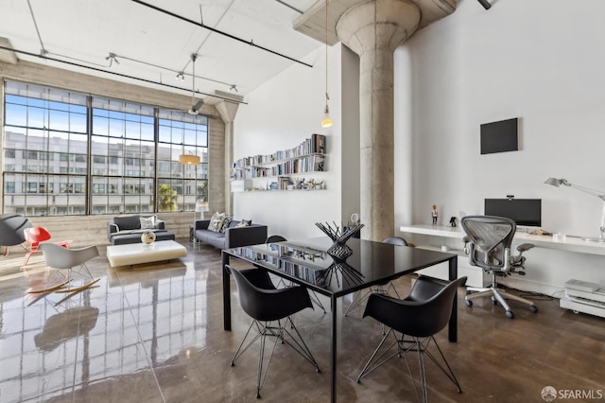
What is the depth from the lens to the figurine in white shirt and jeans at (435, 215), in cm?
471.9
